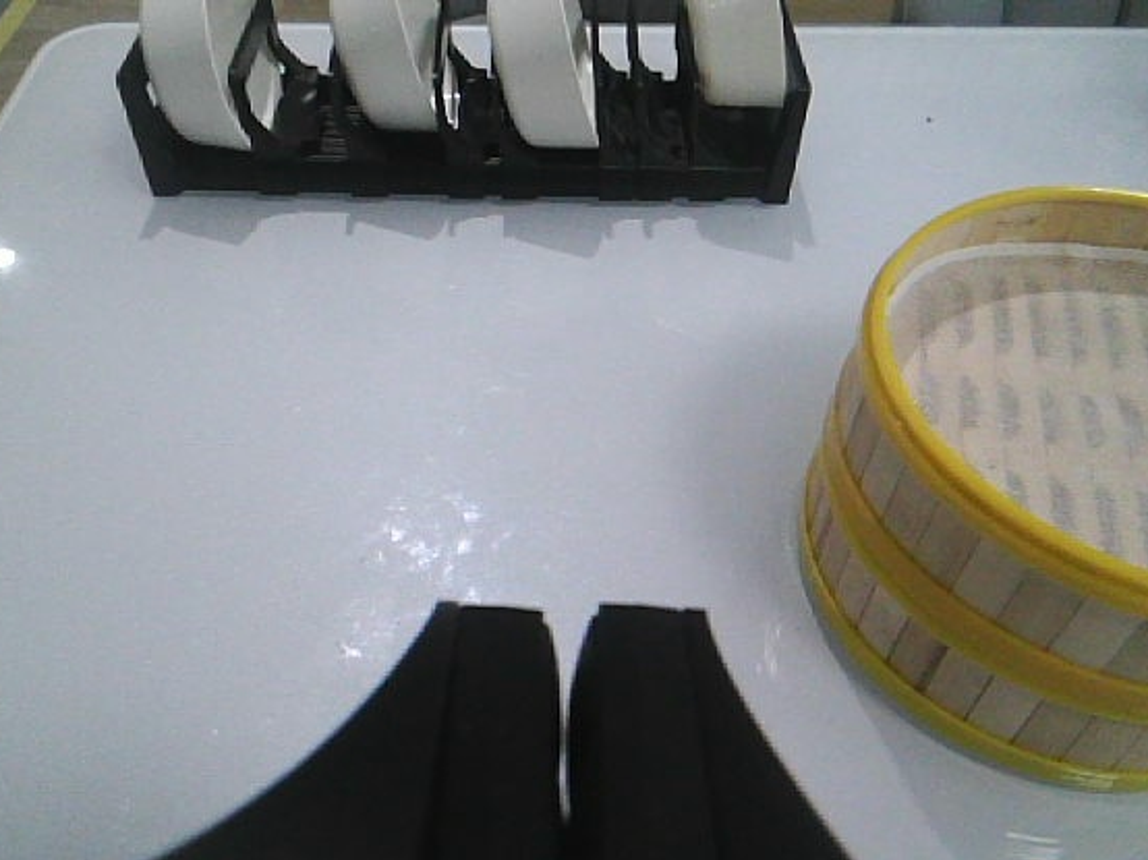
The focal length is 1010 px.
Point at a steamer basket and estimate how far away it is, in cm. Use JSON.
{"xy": [1014, 550], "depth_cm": 32.7}
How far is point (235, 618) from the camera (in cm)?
44.0
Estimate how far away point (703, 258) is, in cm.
61.4
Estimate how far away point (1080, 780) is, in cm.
39.3
